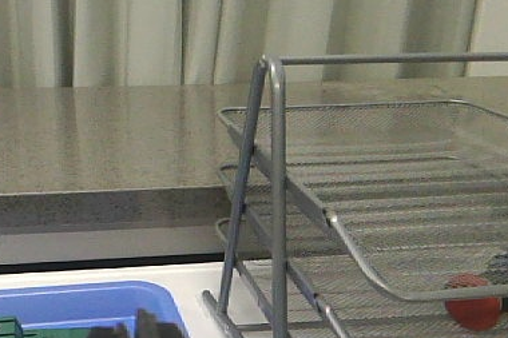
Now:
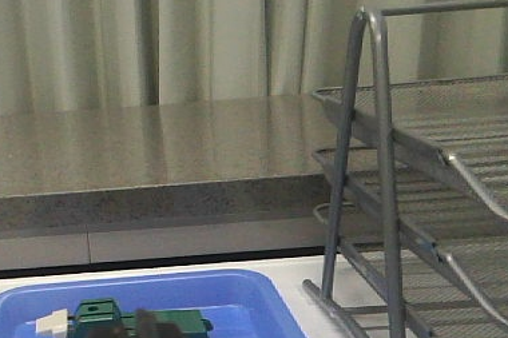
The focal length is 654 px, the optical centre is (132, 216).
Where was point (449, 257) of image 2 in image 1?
[328, 309]
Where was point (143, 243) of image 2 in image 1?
[50, 247]
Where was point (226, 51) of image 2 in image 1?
[143, 36]
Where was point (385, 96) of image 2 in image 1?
[280, 149]
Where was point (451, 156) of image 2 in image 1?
[333, 219]
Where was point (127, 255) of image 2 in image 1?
[34, 258]
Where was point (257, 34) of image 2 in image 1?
[173, 21]
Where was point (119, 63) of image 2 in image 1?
[34, 41]
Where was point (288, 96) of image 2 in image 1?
[200, 87]
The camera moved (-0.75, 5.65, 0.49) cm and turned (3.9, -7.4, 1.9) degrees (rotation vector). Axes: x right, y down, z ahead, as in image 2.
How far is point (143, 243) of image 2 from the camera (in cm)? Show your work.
In image 1: (50, 247)
Lens distortion: small
Without the rotation = (50, 247) rotated by (-3.9, 7.4, -1.9) degrees = (136, 293)
Shift in y = 293 - 243 = 50 px
Pixels from centre = 293 - 216 = 77 px
Depth = (focal length · move down - pixels from centre · move ahead) / shift = (654 · 5.65 - 77 · 0.49) / 50 = (3695.1 - 37.73) / 50 = 3657.37 / 50 = 73.1 cm
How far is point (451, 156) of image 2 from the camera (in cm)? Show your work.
In image 1: (333, 219)
Lens distortion: small
Without the rotation = (333, 219) rotated by (-3.9, 7.4, -1.9) degrees = (431, 256)
Shift in y = 256 - 156 = 100 px
Pixels from centre = 256 - 216 = 40 px
Depth = (focal length · move down - pixels from centre · move ahead) / shift = (654 · 5.65 - 40 · 0.49) / 100 = (3695.1 - 19.6) / 100 = 3675.5 / 100 = 36.8 cm
